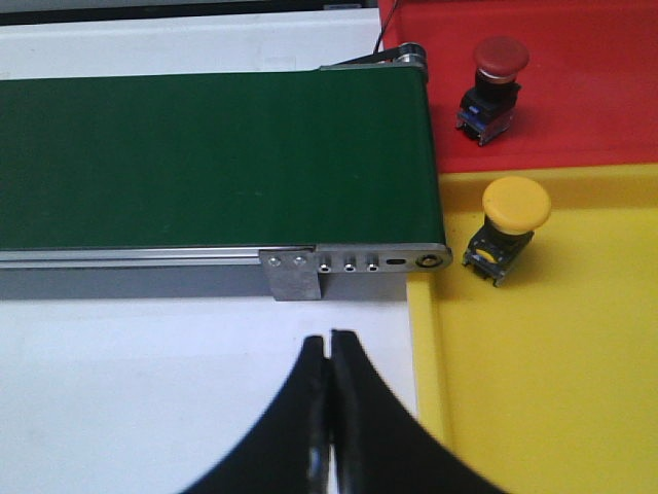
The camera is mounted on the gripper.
Operator: Say the depth of the point at [568, 373]. Use millimetres.
Robot: 317 mm
Operator: Say the depth of the point at [506, 55]. Use millimetres.
Robot: 363 mm
Operator: Say the depth of the point at [485, 149]. Use millimetres.
Robot: 418 mm
Operator: Say the depth of the point at [655, 223]. Use millimetres.
Robot: 371 mm
Operator: Say the depth of the point at [286, 262]. Use millimetres.
Robot: 307 mm
Operator: Say the depth of the point at [167, 189]. Use millimetres.
Robot: 324 mm
Operator: Report the point-to-point distance between the point at [167, 189] and the point at [568, 373]. Use millimetres.
Robot: 277 mm
Operator: How far off is the point at [24, 206] from whoever took this picture in millimetres?
Robot: 323 mm
